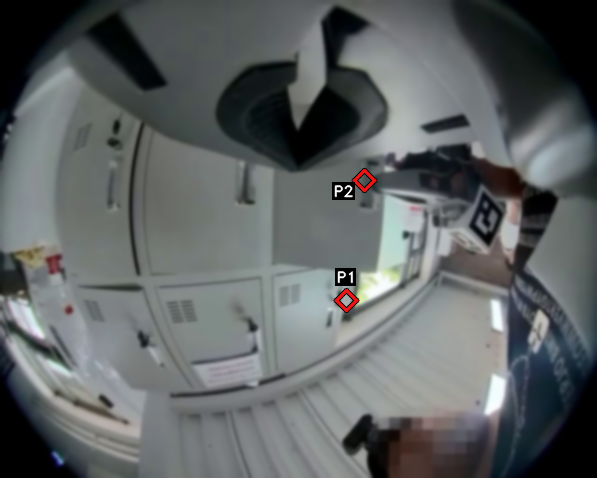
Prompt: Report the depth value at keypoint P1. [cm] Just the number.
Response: 171

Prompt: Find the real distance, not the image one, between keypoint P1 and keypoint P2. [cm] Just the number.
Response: 177

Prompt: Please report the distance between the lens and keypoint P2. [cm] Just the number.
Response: 28

